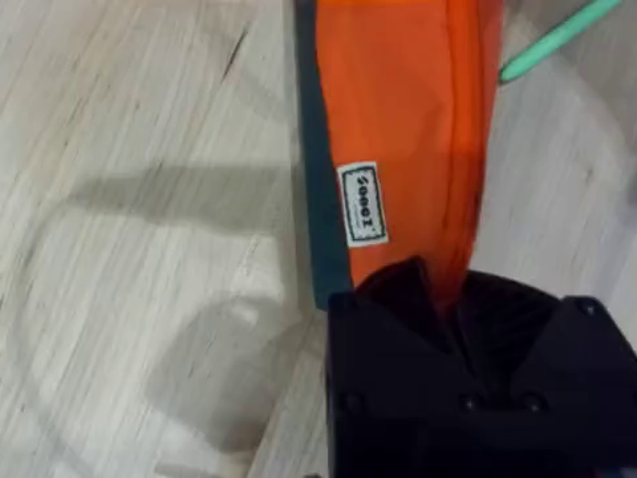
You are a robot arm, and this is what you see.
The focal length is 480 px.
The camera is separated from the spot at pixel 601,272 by 28.1 cm.
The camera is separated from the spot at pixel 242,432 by 25.0 cm.
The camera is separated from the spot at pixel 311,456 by 25.4 cm.
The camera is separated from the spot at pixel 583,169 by 28.3 cm.
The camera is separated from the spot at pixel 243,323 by 25.3 cm.
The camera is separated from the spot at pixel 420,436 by 10.0 cm.
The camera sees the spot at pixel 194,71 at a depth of 25.8 cm.
